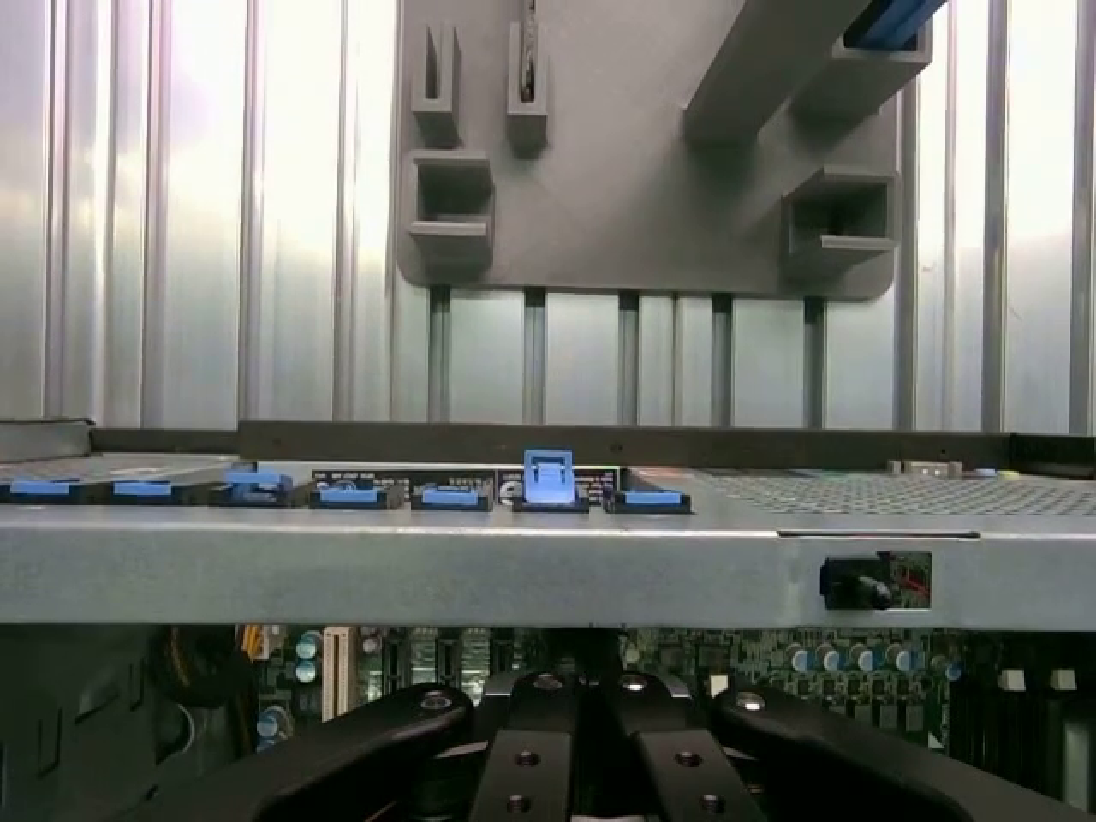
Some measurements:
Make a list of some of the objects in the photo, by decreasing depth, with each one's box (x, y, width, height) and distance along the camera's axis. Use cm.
- gray plastic panel: [394, 0, 503, 300]; 28.0 cm
- green circuit board: [255, 627, 707, 123]; 26.7 cm
- gray plastic panel: [793, 26, 139, 96]; 25.8 cm
- blue plastic latch: [524, 450, 53, 55]; 14.9 cm
- blue plastic latch: [623, 491, 59, 16]; 13.6 cm
- blue plastic latch: [224, 471, 69, 20]; 13.5 cm
- blue plastic latch: [421, 488, 59, 19]; 13.4 cm
- blue plastic latch: [113, 481, 58, 17]; 13.3 cm
- blue plastic latch: [319, 488, 59, 17]; 13.3 cm
- blue plastic latch: [10, 480, 62, 17]; 13.1 cm
- black connector: [820, 553, 76, 57]; 11.4 cm

